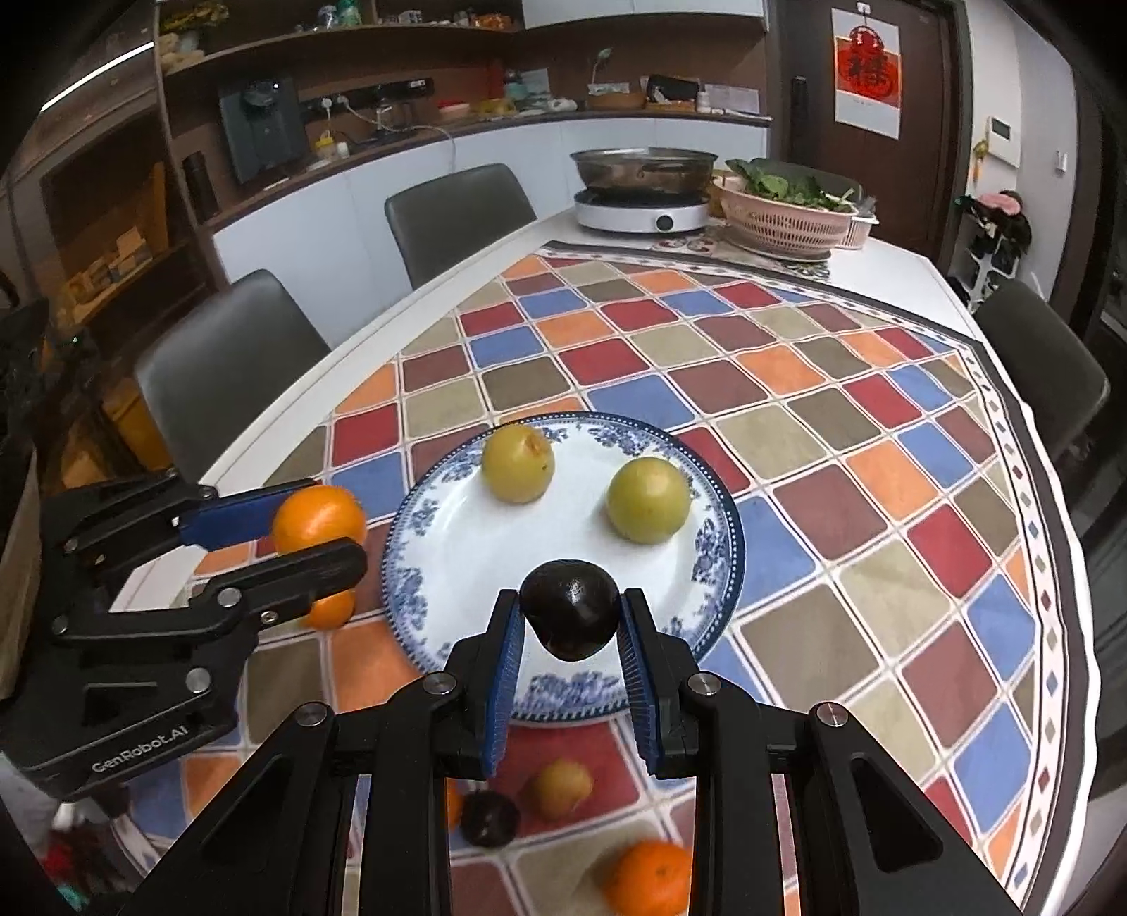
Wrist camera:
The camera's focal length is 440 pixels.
1. Using a heat-style depth colormap where near is light and far is dark, would the dark plum or the small yellow fruit near 560,788 be the lighter patch? Select the dark plum or the small yellow fruit near 560,788.
(A) the small yellow fruit
(B) the dark plum
B
2. If this photo were rotated 180 degrees, which would then sit nearer the top edge, the dark plum or the small yellow fruit near 560,788?
(A) the small yellow fruit
(B) the dark plum
A
